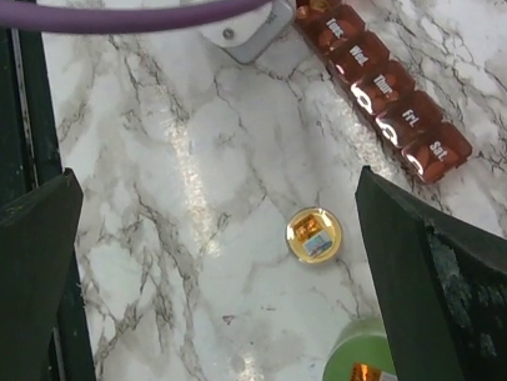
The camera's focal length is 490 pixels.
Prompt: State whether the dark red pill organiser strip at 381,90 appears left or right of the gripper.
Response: Right.

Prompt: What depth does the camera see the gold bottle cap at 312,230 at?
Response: 33.3 cm.

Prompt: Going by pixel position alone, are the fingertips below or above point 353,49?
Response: Below.

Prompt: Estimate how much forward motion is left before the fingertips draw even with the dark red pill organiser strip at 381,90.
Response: 15.6 cm.

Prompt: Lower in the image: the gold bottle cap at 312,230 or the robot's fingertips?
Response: The gold bottle cap at 312,230.

